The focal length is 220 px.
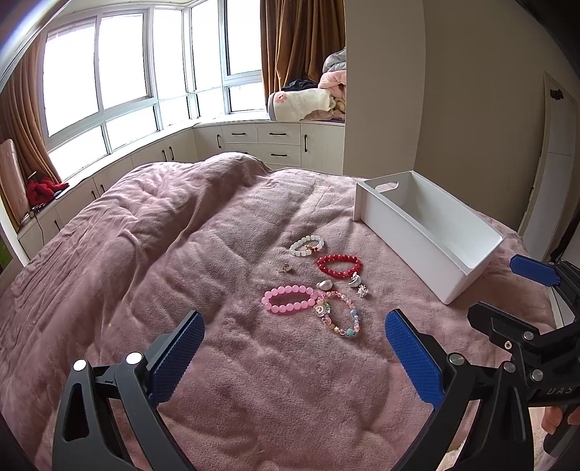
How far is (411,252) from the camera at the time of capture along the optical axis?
0.365m

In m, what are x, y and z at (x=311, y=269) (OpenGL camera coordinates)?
(0.034, -0.036, -0.401)

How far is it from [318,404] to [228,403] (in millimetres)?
113

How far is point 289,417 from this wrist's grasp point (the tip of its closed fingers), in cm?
18.6

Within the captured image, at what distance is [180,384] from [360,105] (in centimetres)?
119.2

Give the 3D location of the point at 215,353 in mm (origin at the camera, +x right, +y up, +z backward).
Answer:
(-108, -147, -277)

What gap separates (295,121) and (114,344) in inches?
61.01

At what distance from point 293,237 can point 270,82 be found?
187.1 cm

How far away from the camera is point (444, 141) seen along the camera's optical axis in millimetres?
830

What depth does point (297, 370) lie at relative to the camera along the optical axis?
26.2cm

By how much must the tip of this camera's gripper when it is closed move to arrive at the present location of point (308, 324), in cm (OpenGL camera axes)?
(2.5, -7.5, -18.7)

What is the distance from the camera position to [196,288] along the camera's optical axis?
1.150 feet

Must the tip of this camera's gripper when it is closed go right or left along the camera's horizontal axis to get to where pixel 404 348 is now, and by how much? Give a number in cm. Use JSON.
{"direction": "right", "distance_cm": 5.2}

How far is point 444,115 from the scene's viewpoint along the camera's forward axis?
0.744 metres

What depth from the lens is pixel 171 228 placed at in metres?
0.456

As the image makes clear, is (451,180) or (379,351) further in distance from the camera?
(451,180)

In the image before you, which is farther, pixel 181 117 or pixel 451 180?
pixel 181 117

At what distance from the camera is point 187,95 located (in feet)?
6.687

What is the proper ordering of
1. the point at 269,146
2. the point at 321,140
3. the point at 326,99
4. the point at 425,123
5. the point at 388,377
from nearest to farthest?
the point at 388,377, the point at 425,123, the point at 326,99, the point at 321,140, the point at 269,146

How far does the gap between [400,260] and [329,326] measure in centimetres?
20.3

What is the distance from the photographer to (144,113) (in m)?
1.658

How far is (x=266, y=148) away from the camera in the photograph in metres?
1.588

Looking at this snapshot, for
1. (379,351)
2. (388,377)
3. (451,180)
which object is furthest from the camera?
(451,180)

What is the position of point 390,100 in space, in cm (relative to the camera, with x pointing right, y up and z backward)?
(46.3, 69.9, -79.7)

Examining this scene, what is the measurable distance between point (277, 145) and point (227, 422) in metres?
1.667

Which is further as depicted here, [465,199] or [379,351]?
[465,199]

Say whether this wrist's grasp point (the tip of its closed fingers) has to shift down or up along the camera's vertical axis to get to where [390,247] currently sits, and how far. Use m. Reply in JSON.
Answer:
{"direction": "up", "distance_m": 0.040}
